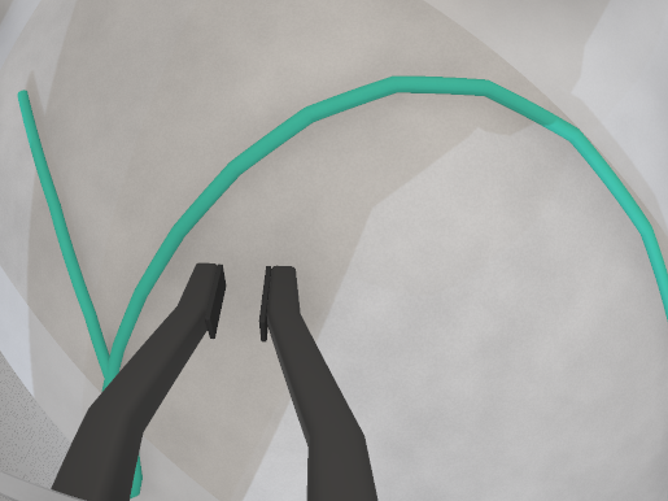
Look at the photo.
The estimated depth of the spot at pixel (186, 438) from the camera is 136 mm.
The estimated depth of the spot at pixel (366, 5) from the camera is 112 mm.
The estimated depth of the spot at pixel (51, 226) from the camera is 135 mm.
